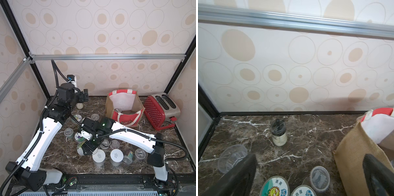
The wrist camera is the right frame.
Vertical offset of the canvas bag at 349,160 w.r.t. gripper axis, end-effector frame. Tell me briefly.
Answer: Moving 10.0 inches down aligns it.
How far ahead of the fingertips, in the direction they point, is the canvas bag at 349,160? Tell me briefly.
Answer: 7.0 inches forward.
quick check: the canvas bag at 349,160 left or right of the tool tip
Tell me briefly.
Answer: The answer is right.
